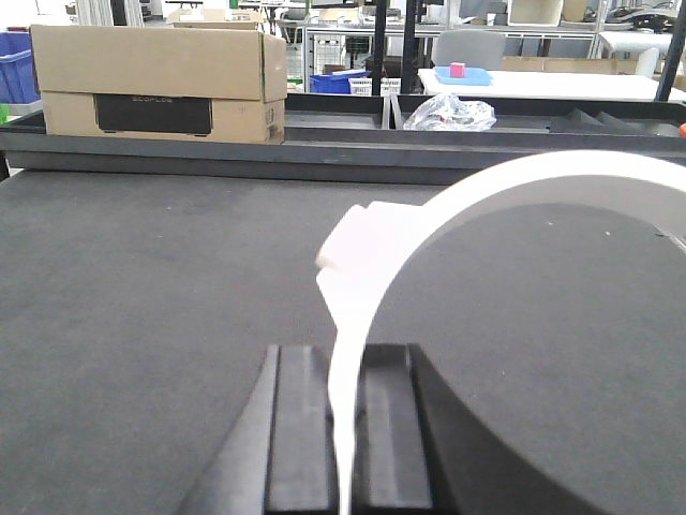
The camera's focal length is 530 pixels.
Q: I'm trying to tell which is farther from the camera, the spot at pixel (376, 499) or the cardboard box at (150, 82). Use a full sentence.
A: Given the spot at pixel (376, 499) and the cardboard box at (150, 82), the farther one from the lens is the cardboard box at (150, 82).
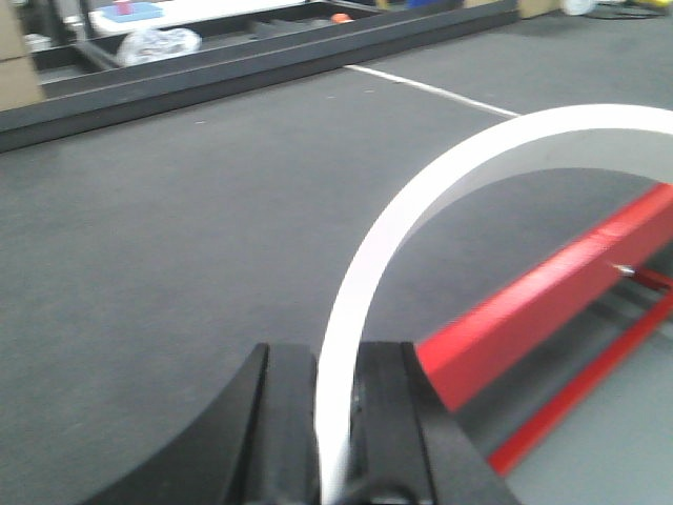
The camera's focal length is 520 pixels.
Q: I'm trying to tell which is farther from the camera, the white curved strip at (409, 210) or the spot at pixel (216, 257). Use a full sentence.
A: Given the white curved strip at (409, 210) and the spot at pixel (216, 257), the farther one from the lens is the spot at pixel (216, 257).
